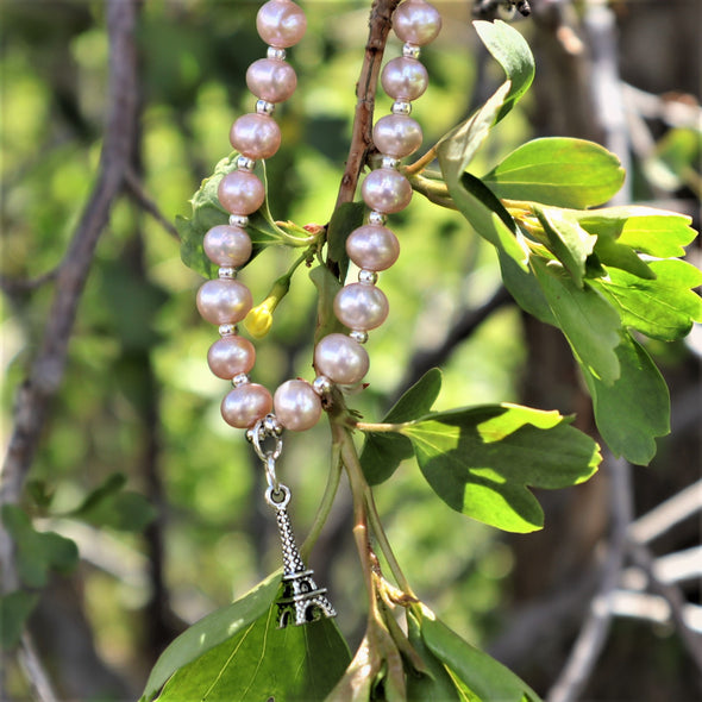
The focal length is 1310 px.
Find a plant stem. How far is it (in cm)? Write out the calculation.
Location: (370, 509)
Edge pixels: (344, 430), (412, 597)
Apparent span = √((412 - 344)² + (597 - 430)²) = 180 px
Actual span ≈ 2.7 cm
Distance = focal length × actual span / apparent span = 1310 × 2.7 / 180 = 19.7 cm
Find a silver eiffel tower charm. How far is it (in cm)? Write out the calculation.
Location: (294, 568)
Edge pixels: (261, 420), (306, 622)
Apparent span = √((306 - 261)² + (622 - 420)²) = 207 px
Actual span ≈ 3.1 cm
Distance = focal length × actual span / apparent span = 1310 × 3.1 / 207 = 19.6 cm
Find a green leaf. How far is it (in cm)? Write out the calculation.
Location: (500, 459)
Edge pixels: (417, 455), (597, 464)
Apparent span = √((597 - 417)² + (464 - 455)²) = 180 px
Actual span ≈ 2.6 cm
Distance = focal length × actual span / apparent span = 1310 × 2.6 / 180 = 18.9 cm
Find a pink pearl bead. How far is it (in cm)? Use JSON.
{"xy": [224, 301], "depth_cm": 21.6}
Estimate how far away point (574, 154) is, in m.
0.19
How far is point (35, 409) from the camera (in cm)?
30.1
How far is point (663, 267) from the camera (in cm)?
20.1
